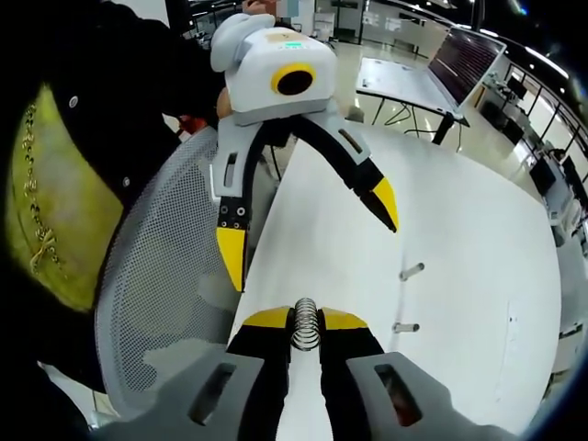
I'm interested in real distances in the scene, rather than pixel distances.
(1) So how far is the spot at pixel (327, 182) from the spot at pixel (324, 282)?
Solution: The spot at pixel (324, 282) lies at a distance from the spot at pixel (327, 182) of about 7.6 inches.
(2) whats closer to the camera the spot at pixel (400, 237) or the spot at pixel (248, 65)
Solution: Between the spot at pixel (400, 237) and the spot at pixel (248, 65), the one more in the foreground is the spot at pixel (248, 65).
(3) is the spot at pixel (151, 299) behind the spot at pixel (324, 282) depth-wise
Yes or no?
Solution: no
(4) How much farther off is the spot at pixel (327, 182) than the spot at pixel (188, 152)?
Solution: The spot at pixel (327, 182) sits deeper in the scene than the spot at pixel (188, 152), by 6.2 inches.
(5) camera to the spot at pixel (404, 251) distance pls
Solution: The camera depth at the spot at pixel (404, 251) is 11.8 inches.
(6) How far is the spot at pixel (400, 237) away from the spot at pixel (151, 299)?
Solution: The distance separating the spot at pixel (400, 237) and the spot at pixel (151, 299) is roughly 15.8 inches.
